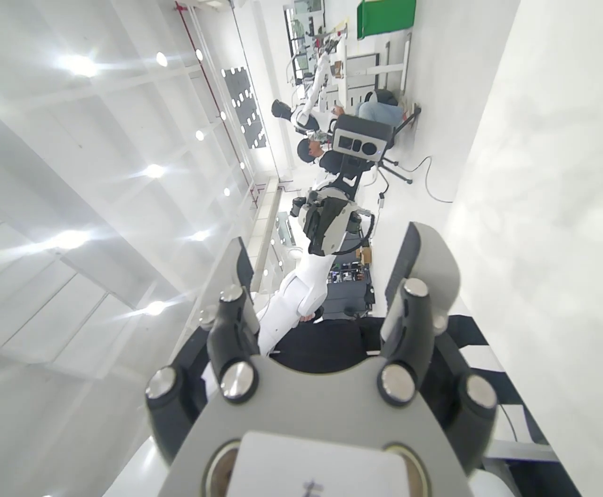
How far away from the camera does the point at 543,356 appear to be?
26.4cm

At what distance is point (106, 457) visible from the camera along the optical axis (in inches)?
119.74

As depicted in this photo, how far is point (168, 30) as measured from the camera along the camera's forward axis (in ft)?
14.477

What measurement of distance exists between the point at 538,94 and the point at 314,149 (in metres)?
2.190

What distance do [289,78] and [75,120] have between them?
4.692m

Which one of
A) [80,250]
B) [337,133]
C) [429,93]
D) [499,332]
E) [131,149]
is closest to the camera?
[337,133]

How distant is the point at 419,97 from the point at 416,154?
1.563 feet

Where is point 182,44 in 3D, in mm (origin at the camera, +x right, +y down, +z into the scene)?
(-3118, -4289, 4774)

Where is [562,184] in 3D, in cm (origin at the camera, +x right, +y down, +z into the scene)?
(26.0, -5.2, 22.5)

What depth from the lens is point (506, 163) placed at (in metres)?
0.291

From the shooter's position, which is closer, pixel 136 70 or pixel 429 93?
pixel 429 93

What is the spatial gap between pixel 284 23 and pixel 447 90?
5.972 metres

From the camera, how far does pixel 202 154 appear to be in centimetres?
513.7

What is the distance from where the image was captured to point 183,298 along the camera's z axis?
4.406 m

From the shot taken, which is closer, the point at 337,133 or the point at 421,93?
the point at 337,133

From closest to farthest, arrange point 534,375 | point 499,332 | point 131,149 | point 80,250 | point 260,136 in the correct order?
point 534,375, point 499,332, point 80,250, point 131,149, point 260,136

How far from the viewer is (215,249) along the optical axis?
206.30 inches

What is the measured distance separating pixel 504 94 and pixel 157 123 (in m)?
5.555

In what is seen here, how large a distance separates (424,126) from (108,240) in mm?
4700

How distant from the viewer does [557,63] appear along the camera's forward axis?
0.707 ft

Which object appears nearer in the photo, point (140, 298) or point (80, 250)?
point (80, 250)

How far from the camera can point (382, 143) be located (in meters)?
0.238

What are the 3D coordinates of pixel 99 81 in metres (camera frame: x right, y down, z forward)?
(-3.451, -2.369, 3.271)
